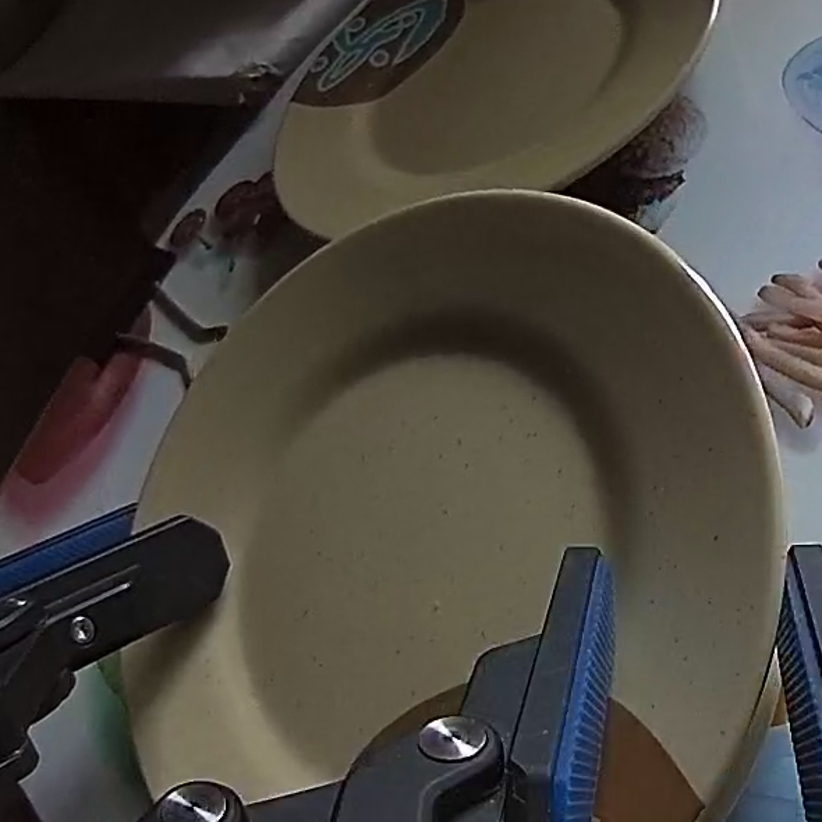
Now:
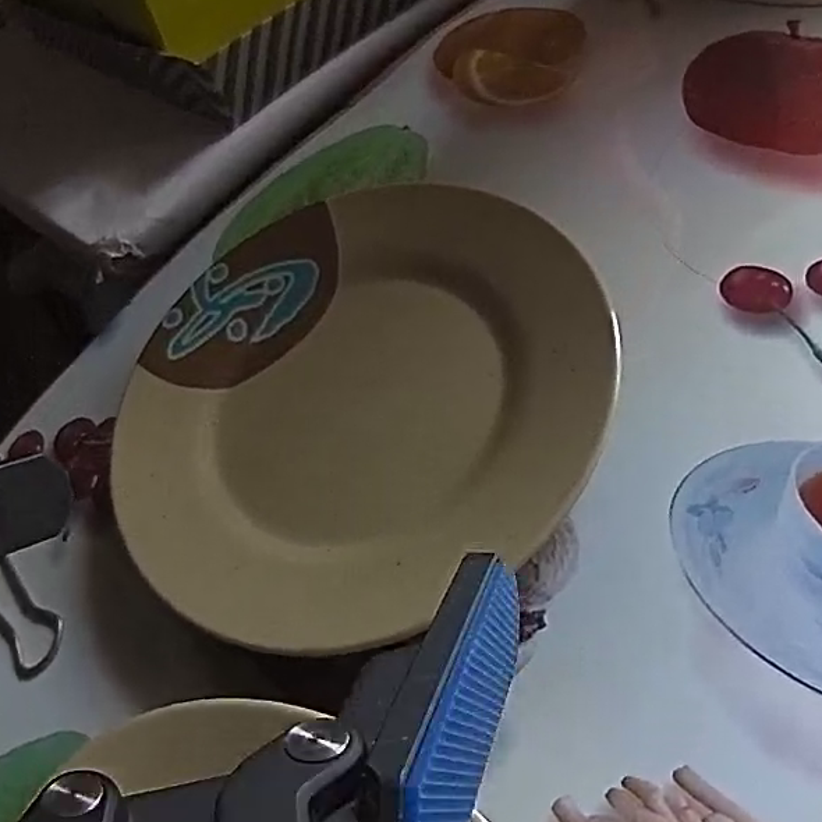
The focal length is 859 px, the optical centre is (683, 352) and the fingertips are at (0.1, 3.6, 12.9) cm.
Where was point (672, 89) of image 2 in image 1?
out of view
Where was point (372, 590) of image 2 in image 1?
[523, 174]
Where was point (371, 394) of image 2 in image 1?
[506, 64]
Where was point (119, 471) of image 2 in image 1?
[283, 185]
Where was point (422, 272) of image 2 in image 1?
out of view
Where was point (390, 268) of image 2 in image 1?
out of view
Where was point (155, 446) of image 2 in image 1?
[314, 158]
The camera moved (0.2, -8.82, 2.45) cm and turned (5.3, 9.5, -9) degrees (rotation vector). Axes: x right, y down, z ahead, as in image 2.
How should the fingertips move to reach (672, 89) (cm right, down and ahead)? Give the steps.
Same point in image 1: out of view, so can't triangulate
Estimated depth ≈ 31.3 cm
Right of the camera ≈ -0.4 cm
Down from the camera ≈ -9.9 cm
Offset = (right, down, depth) - fingertips = (-0.4, -9.9, 31.3) - (0.1, 3.6, 12.9) = (-0.5, -13.5, 18.4) cm
Would closing now pinch that exact spot? no
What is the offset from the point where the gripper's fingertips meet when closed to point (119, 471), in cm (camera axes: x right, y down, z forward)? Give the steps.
Same point in image 1: (283, 185)
Lens distortion: too large to triangulate
Estimated depth ≈ 19.8 cm
Right of the camera ≈ -15.6 cm
Down from the camera ≈ 3.3 cm
Offset = (right, down, depth) - fingertips = (-15.6, 3.3, 19.8) - (0.1, 3.6, 12.9) = (-15.7, -0.3, 6.9) cm
Would closing now pinch that exact spot? no
